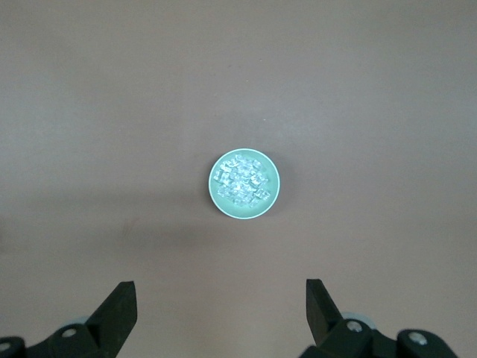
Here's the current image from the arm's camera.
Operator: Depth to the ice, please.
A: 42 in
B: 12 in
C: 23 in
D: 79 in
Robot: C
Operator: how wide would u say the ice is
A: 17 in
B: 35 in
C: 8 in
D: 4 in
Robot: D
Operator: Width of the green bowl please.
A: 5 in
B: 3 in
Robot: A
